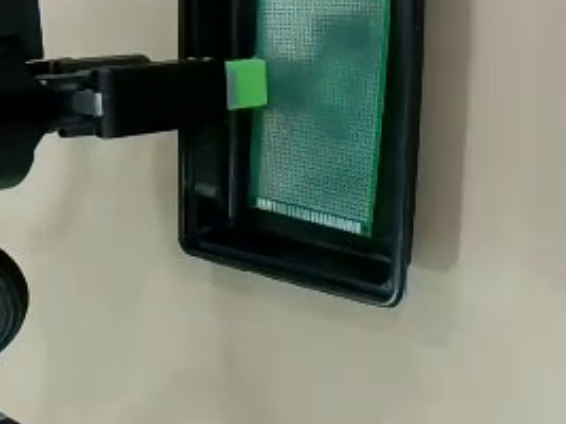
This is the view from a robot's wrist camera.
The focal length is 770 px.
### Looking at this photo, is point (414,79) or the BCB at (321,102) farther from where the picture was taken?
The BCB at (321,102).

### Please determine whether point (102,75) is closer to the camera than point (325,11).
Yes.

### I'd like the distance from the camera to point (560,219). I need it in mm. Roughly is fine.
302 mm.

